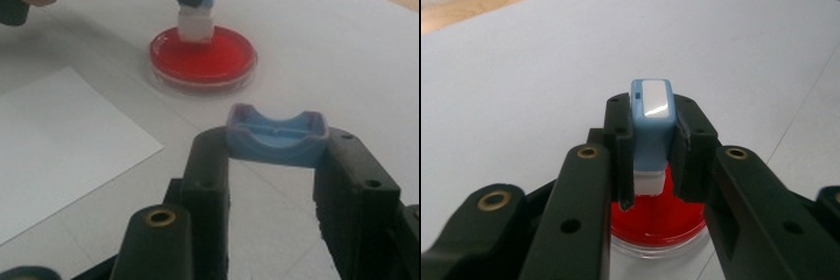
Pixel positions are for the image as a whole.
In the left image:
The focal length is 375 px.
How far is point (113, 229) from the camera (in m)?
0.17
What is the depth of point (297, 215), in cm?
18.9
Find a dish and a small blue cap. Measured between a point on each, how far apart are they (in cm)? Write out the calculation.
Dish: pixel (205, 60), depth ≈ 26.2 cm
Small blue cap: pixel (275, 132), depth ≈ 8.2 cm
Offset in the image plane ≈ 6.1 cm
Depth offset = 26.2 - 8.2 = 18.0 cm
Straight-line distance = √(offset in the image plane² + depth offset²) = √(6.1² + 18.0²) = 19.0 cm
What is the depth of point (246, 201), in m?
0.19
